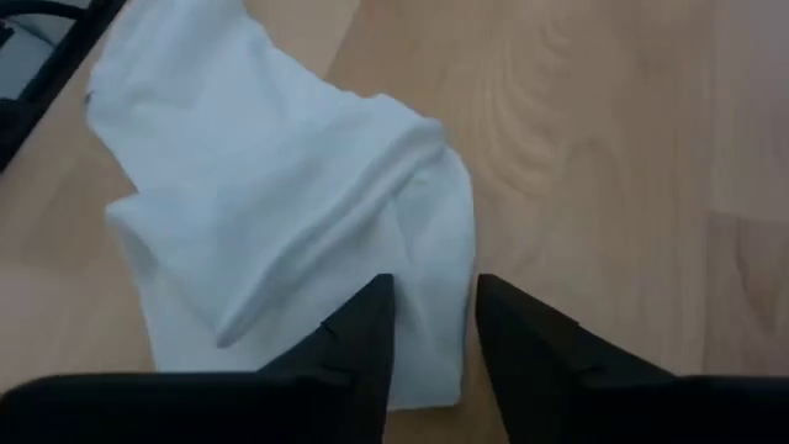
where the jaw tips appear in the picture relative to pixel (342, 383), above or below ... above
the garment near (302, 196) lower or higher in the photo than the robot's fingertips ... higher
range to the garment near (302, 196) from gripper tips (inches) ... 1.9
